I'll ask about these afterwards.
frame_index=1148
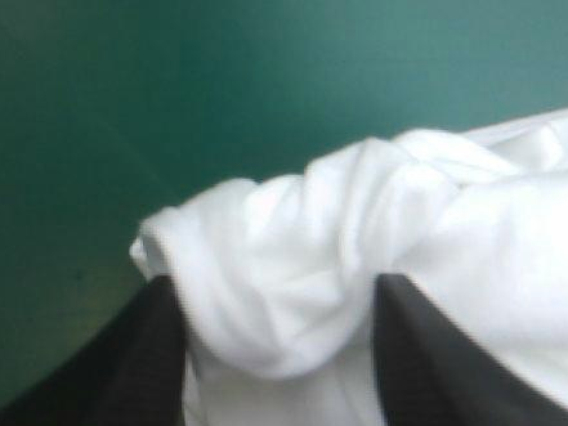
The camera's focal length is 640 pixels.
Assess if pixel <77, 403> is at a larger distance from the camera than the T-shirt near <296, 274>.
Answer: no
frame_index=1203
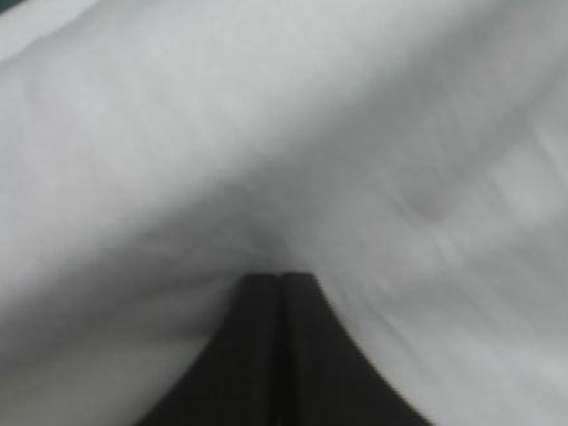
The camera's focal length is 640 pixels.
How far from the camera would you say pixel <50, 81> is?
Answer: 100 mm
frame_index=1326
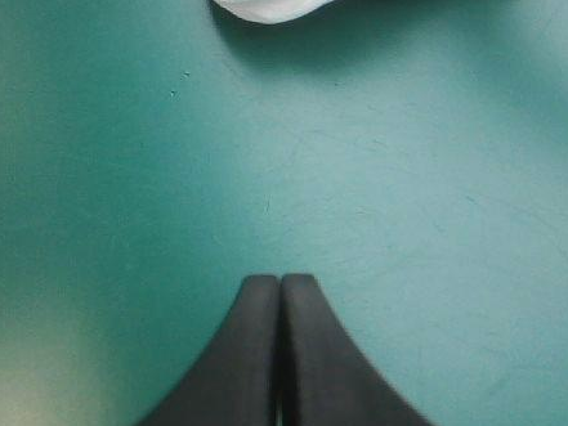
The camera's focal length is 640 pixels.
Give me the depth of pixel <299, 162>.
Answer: 359 mm
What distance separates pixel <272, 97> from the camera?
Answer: 366 mm
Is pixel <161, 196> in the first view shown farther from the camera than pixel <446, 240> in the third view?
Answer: no
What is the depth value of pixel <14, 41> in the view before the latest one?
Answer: 118 mm
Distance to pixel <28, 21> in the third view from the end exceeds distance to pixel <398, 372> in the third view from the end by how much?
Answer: 77 mm
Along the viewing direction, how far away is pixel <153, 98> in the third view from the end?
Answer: 177 mm
